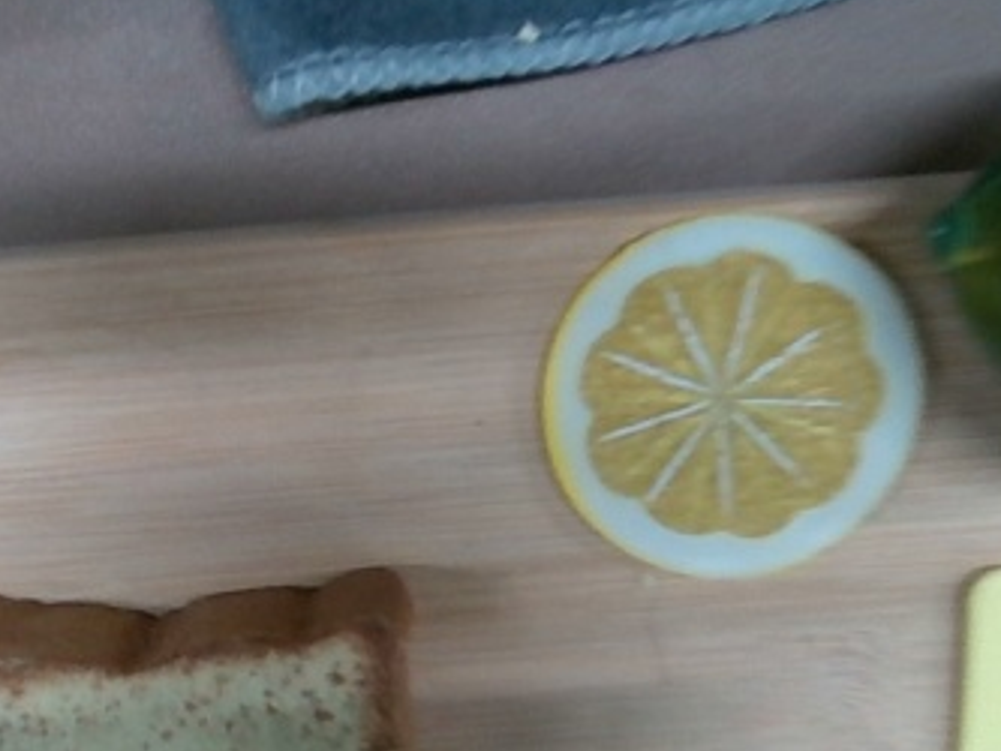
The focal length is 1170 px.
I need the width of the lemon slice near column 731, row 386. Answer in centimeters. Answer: Roughly 5.9 centimeters
